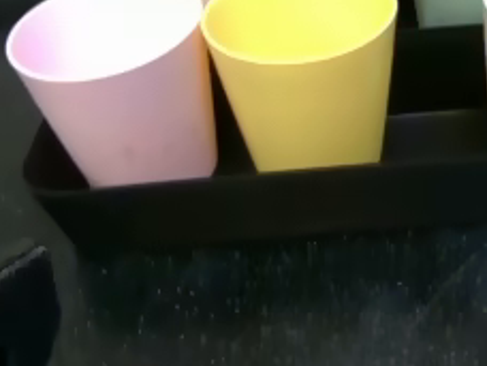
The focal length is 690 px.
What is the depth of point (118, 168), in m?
0.273
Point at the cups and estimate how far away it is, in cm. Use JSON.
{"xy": [321, 18], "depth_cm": 30.1}
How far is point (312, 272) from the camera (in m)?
0.276
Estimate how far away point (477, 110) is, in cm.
34.2
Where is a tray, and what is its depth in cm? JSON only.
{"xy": [364, 178], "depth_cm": 26.6}
